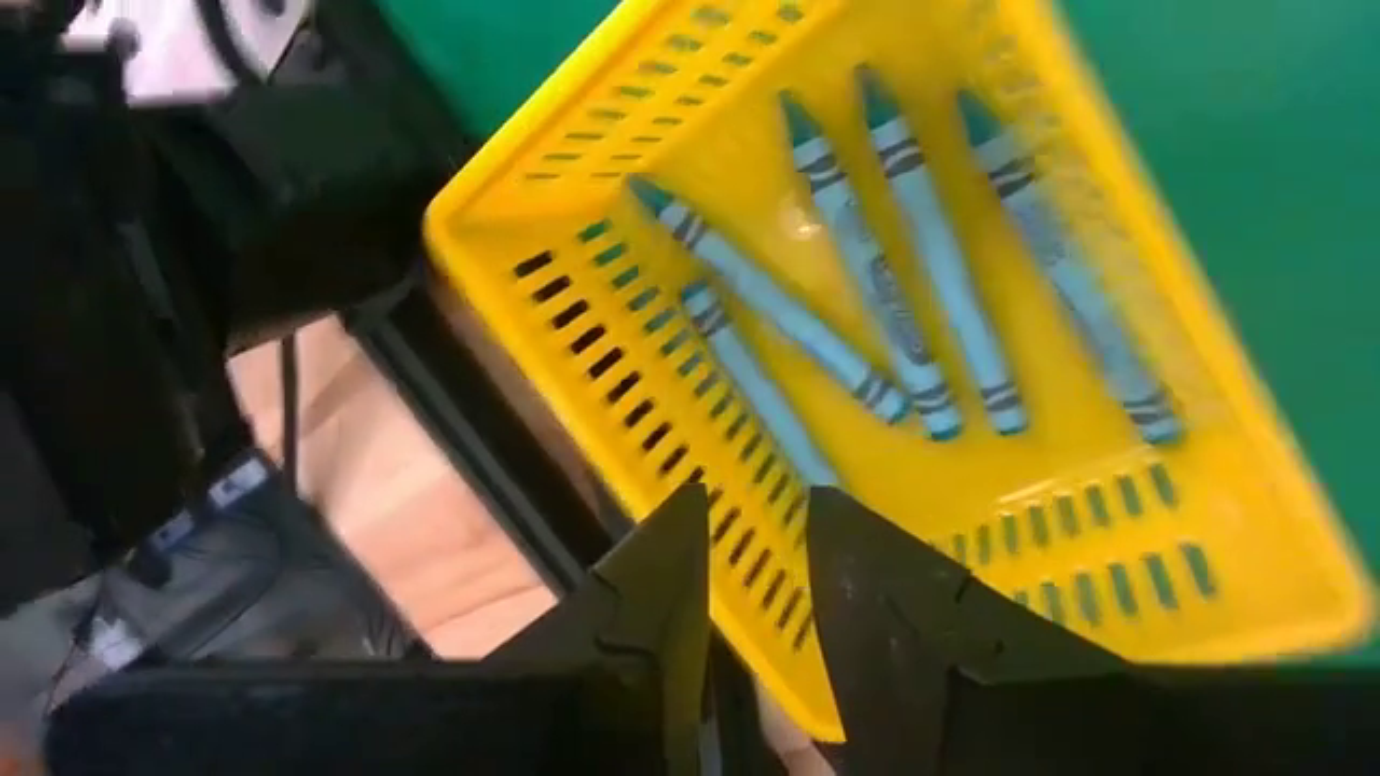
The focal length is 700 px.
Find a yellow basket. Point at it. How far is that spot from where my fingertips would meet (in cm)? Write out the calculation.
Where the fingertips would meet: pixel (761, 516), depth ~ 11.0 cm
Yellow basket: pixel (501, 199), depth ~ 14.6 cm
Ahead = object depth - fingertip depth = 14.6 - 11.0 = 3.6 cm
Right of the fingertips ~ -5.1 cm
Down from the fingertips ~ -6.0 cm
Total distance = sqrt(ahead**2 + right**2 + down**2) = sqrt(3.6**2 + (-5.1)**2 + (-6.0)**2) = 8.7 cm
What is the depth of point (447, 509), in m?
0.273
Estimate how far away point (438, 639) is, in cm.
31.6
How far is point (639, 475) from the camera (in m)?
0.158
